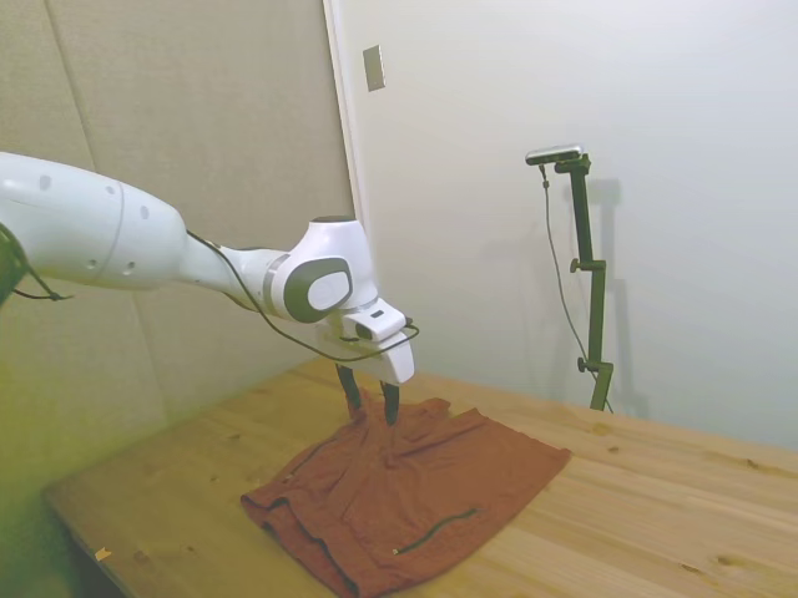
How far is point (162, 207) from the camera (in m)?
0.50
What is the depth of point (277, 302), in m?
0.65
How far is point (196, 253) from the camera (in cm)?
63.6
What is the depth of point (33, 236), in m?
0.41
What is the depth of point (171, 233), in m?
0.50
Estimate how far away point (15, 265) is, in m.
0.38
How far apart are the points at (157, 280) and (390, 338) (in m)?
0.33
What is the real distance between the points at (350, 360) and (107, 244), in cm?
42.9
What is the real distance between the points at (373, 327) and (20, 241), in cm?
42.3
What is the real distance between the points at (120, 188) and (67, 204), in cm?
5.5
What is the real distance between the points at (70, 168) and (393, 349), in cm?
44.4
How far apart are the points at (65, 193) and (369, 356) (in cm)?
45.5
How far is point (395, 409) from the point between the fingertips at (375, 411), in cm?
5.5
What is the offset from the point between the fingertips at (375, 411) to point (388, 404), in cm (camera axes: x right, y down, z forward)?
2.3, -2.6, -5.9
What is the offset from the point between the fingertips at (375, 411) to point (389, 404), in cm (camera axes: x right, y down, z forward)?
2.5, -2.6, -5.9
